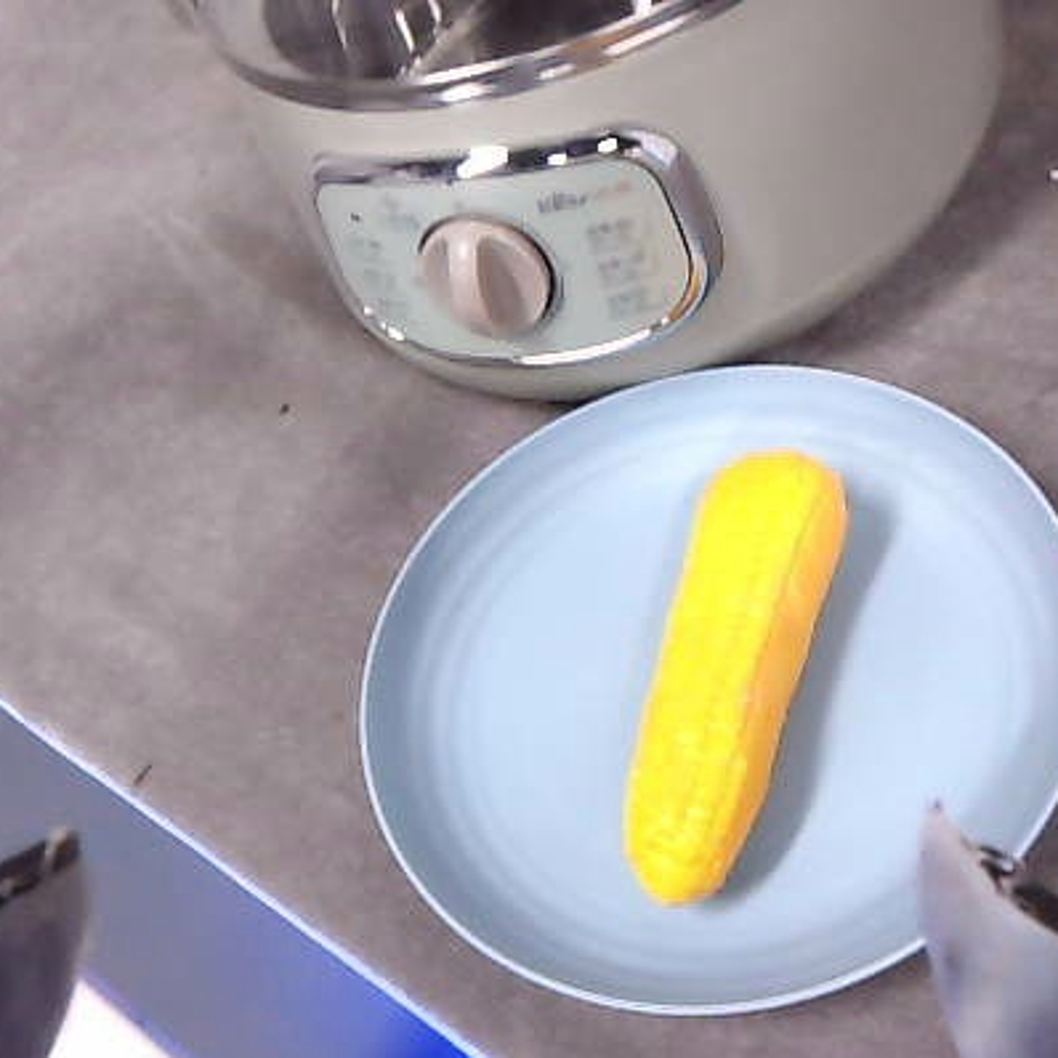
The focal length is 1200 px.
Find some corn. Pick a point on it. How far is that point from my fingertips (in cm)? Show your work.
Where the fingertips would meet: at (512, 865), depth ≈ 13.4 cm
Corn: at (766, 543), depth ≈ 32.3 cm
Ahead = object depth - fingertip depth = 32.3 - 13.4 = 18.9 cm
Right of the fingertips ≈ 6.8 cm
Down from the fingertips ≈ -5.0 cm
Straight-line distance = √(ahead² + right² + down²) = √(18.9² + 6.8² + (-5.0)²) = 20.7 cm
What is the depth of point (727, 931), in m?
0.308
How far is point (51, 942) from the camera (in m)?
0.104
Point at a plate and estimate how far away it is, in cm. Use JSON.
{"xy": [950, 676], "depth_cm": 32.5}
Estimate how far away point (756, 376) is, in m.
0.377
